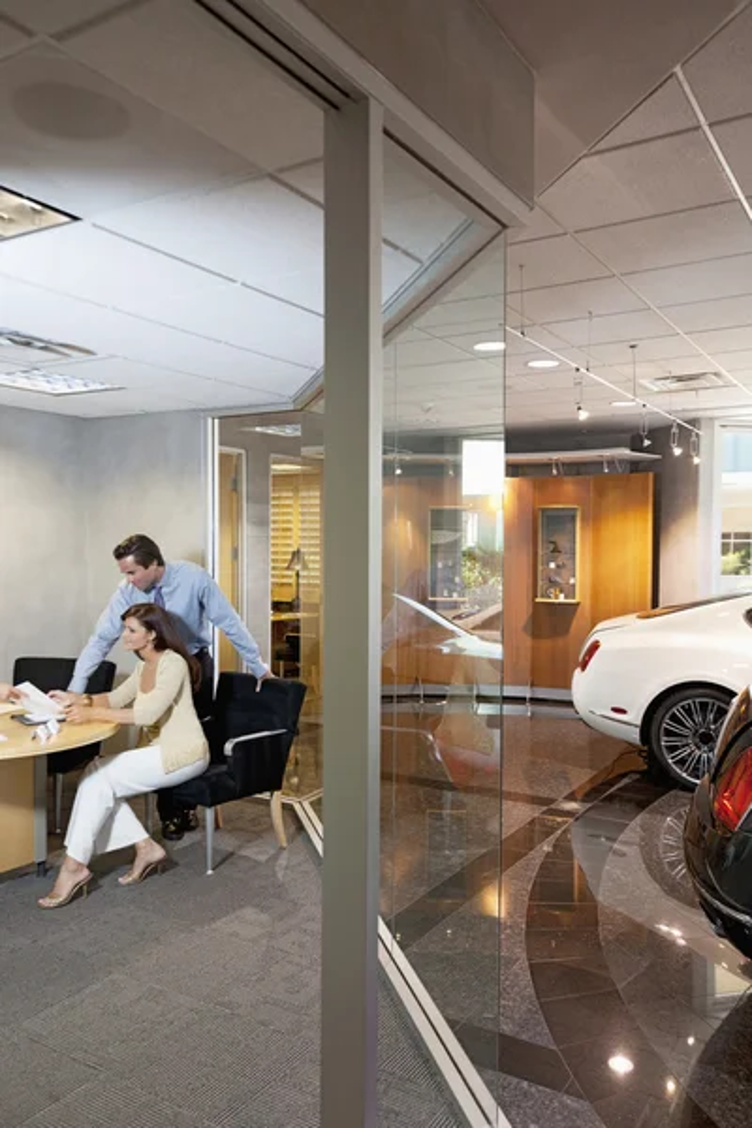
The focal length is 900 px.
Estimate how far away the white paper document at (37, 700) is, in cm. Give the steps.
Edge pixels: (17, 685), (61, 721)
Real size ≈ 28.8 cm
Size in pixels = sqrt((61 - 17)^2 + (721 - 685)^2) = 57 px
Distance from the camera = focal length * real size / size in pixels = 900 * 28.8 / 57 = 454.7 cm
